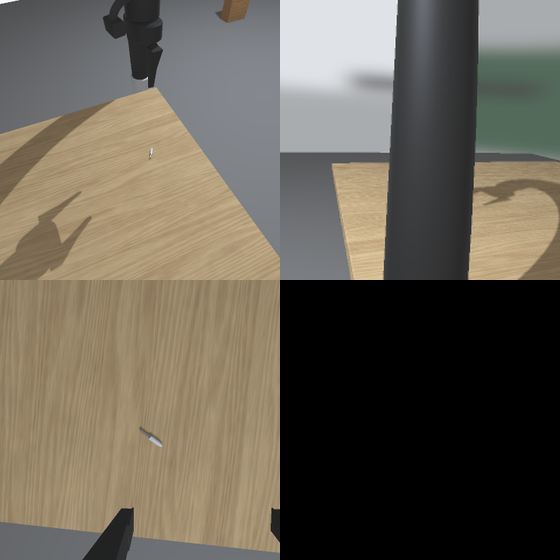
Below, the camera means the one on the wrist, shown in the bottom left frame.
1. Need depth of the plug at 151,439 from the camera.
15.1 inches
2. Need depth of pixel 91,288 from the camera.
15.1 inches
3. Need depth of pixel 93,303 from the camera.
15.2 inches
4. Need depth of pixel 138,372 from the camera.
15.2 inches
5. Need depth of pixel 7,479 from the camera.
16.2 inches
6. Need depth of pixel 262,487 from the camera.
15.1 inches
